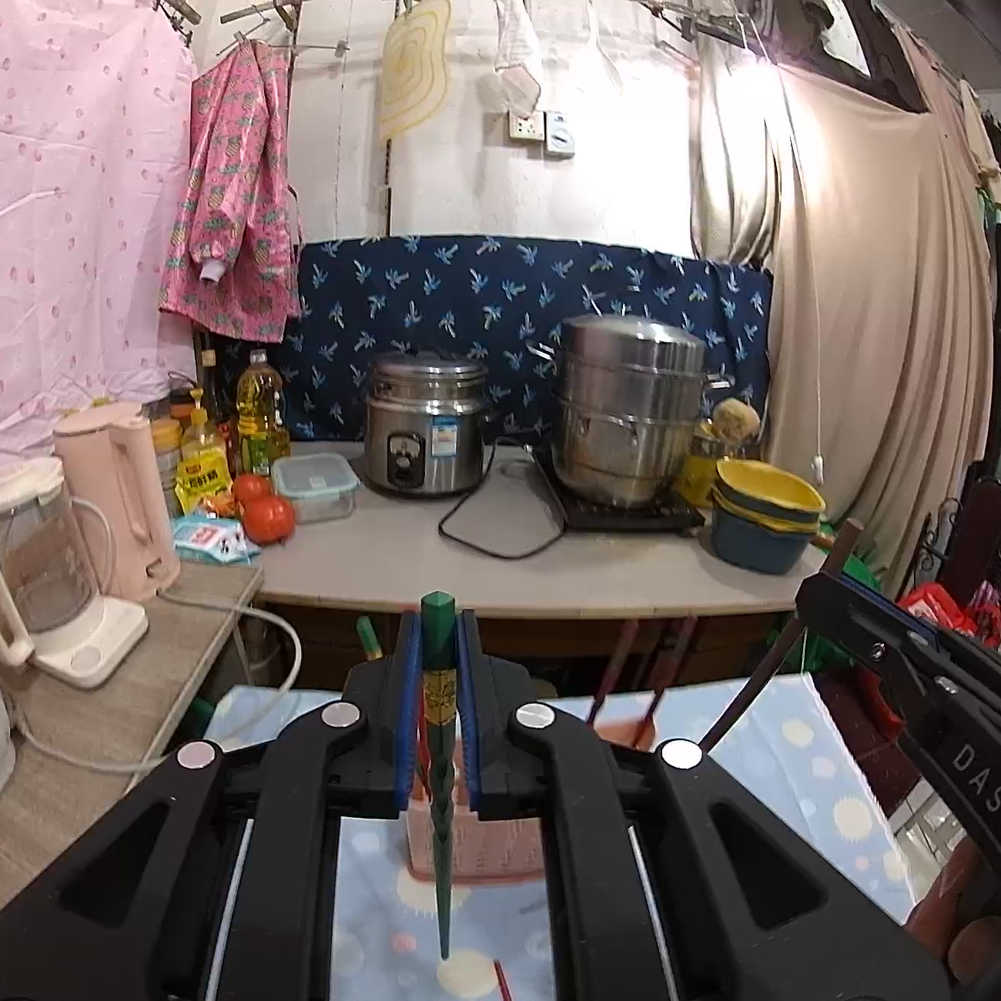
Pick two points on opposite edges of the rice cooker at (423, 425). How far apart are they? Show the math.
Actual size ≈ 21.9 cm
Endpoints: (366, 423), (482, 429)
Size in the image = √((482 - 366)² + (429 - 423)²) = 116 px
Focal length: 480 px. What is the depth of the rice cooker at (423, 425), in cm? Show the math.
Depth = focal length × actual size / size in the image = 480 × 21.9 / 116 = 90.6 cm
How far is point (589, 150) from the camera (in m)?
0.929
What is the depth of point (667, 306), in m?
0.980
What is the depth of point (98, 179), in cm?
54.7
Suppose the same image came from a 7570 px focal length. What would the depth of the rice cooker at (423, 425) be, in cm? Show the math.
Depth = focal length × actual size / size in the image = 7570 × 21.9 / 116 = 1429.2 cm
